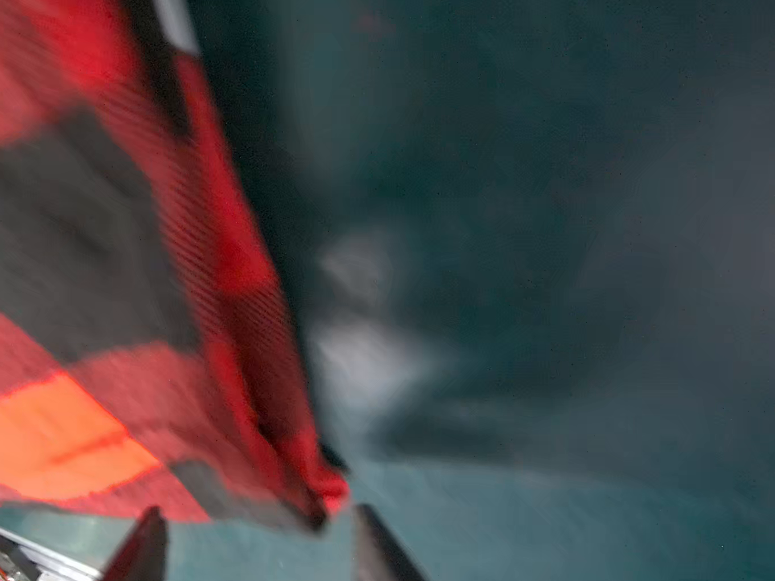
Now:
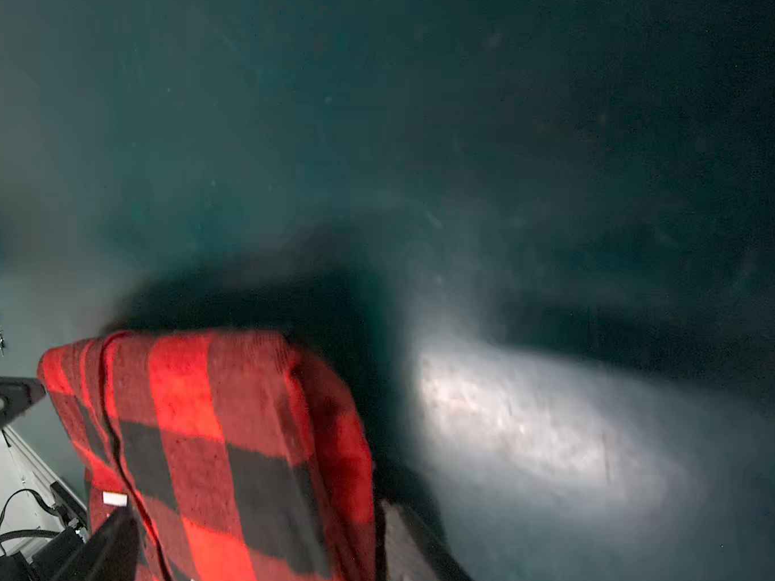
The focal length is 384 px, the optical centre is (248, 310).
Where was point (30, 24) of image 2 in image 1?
out of view
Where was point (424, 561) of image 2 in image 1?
on the gripper
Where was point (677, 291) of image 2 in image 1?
moved
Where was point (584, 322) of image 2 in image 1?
moved
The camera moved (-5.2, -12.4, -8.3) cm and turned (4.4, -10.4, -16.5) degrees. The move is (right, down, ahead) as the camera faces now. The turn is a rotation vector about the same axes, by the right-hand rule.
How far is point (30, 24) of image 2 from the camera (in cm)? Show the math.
Same point in image 1: out of view, so can't triangulate
Depth ≈ 21.0 cm
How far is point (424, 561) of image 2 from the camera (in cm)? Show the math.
Same point in image 1: it moves with the camera, so can't triangulate
Depth ≈ 6.9 cm
